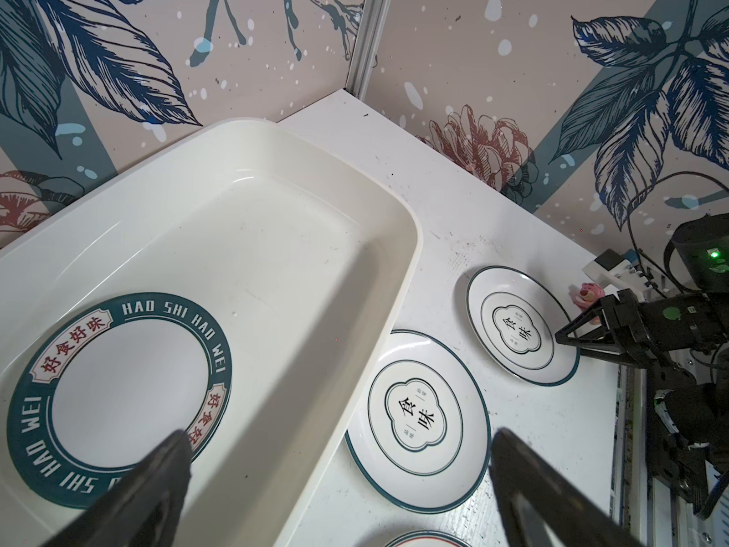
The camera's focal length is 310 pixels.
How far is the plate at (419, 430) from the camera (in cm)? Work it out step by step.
Actual size: about 17.4 cm
Edge pixels: (392, 502), (457, 357)
Apparent size = sqrt((457 - 392)^2 + (502 - 357)^2) = 159 px
Depth = focal length * actual size / apparent size = 310 * 17.4 / 159 = 33.9 cm
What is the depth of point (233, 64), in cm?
47.2
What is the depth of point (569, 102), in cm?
54.6
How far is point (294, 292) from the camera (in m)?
0.41
